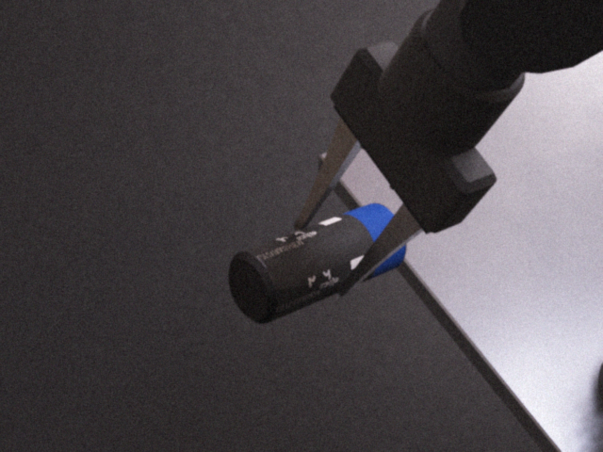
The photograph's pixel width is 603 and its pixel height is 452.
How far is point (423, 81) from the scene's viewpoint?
0.63 meters

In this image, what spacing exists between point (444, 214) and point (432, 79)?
0.09 metres

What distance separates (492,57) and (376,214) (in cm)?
25.1

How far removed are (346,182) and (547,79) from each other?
0.24 m

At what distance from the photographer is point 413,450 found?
167.5 centimetres

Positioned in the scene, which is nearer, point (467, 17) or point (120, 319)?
point (467, 17)

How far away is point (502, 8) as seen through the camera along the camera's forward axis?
560 mm

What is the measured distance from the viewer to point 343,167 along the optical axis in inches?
29.86

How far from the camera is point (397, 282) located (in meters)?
1.83

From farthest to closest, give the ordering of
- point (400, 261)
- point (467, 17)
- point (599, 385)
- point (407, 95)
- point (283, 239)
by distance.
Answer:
1. point (599, 385)
2. point (400, 261)
3. point (283, 239)
4. point (407, 95)
5. point (467, 17)

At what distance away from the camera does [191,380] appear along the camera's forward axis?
1727 millimetres

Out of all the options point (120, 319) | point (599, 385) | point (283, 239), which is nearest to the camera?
point (283, 239)

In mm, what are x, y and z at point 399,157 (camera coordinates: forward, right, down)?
(690, 61, -42)

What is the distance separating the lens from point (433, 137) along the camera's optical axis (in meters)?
0.65

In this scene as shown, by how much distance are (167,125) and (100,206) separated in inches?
7.98

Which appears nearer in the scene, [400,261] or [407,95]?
[407,95]

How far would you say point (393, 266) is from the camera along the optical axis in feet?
2.74

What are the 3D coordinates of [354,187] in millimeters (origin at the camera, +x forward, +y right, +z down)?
(1050, 50, -36)

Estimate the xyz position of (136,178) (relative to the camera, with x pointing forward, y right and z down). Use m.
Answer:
(1.928, -0.287, -0.083)

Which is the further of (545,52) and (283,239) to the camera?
(283,239)

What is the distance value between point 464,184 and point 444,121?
0.04 meters

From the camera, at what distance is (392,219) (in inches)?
28.70

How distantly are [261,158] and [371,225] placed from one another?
45.46 inches
